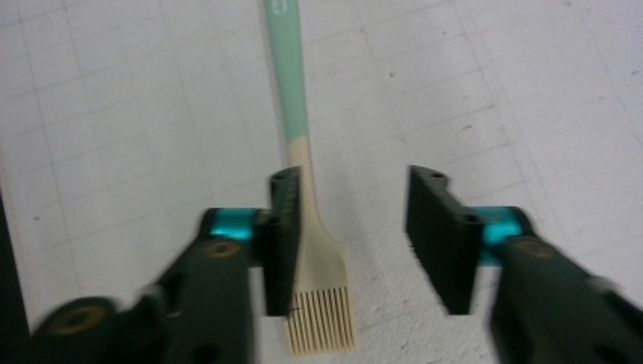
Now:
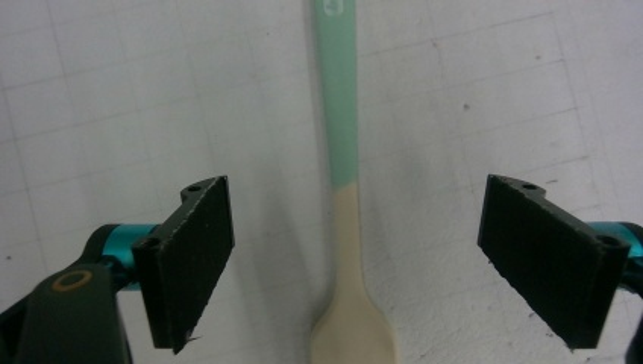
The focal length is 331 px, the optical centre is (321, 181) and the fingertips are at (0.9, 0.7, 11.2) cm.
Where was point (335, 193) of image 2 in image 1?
[291, 148]
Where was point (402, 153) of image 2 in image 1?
[343, 114]
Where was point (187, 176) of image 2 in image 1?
[175, 144]
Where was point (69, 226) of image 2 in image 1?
[84, 190]
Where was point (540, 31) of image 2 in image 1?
[444, 13]
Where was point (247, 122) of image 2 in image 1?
[220, 99]
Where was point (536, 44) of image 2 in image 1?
[441, 24]
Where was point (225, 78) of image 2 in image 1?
[202, 68]
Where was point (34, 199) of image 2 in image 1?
[57, 171]
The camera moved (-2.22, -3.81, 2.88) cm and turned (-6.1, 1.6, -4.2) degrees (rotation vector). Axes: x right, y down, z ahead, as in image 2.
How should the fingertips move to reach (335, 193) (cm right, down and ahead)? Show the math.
Same point in image 1: (291, 148)
Lens distortion: small
Corrected for the turn = (291, 148) rotated by (6.1, -1.6, 4.2) degrees = (285, 109)
Shift in y = 109 - 193 = -84 px
Pixels from centre = 109 - 181 = -72 px
Depth = (focal length × move down - pixels from centre × move ahead) / shift = (331 × (-3.81) - (-72) × 2.88) / (-84) = (-1261.11 - (-207.36)) / (-84) = -1053.75 / (-84) = 12.5 cm
Right of the camera = (x - centre x) × depth / focal length = (335 - 321) × 12.5 / 331 = 0.5 cm
Down from the camera = (y - centre y) × depth / focal length = (193 - 181) × 12.5 / 331 = 0.5 cm
From the fingertips = (right, down, depth) - fingertips = (0.5, 0.5, 12.5) - (0.9, 0.7, 11.2) = (-0.4, -0.2, 1.3) cm
If I closed now, would that point be between the fingertips? maybe
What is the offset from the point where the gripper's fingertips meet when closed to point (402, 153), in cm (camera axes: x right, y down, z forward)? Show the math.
Same point in image 1: (343, 114)
Lens distortion: small
Corrected for the turn = (343, 114) rotated by (6.1, -1.6, 4.2) degrees = (340, 78)
Shift in y = 78 - 153 = -75 px
Pixels from centre = 78 - 181 = -103 px
Depth = (focal length × move down - pixels from centre × move ahead) / shift = (331 × (-3.81) - (-103) × 2.88) / (-75) = (-1261.11 - (-296.64)) / (-75) = -964.47 / (-75) = 12.9 cm
Right of the camera = (x - centre x) × depth / focal length = (402 - 321) × 12.9 / 331 = 3.2 cm
Down from the camera = (y - centre y) × depth / focal length = (153 - 181) × 12.9 / 331 = -1.1 cm
From the fingertips = (right, down, depth) - fingertips = (3.2, -1.1, 12.9) - (0.9, 0.7, 11.2) = (2.3, -1.8, 1.7) cm
If I closed now, would that point be between the fingertips? no
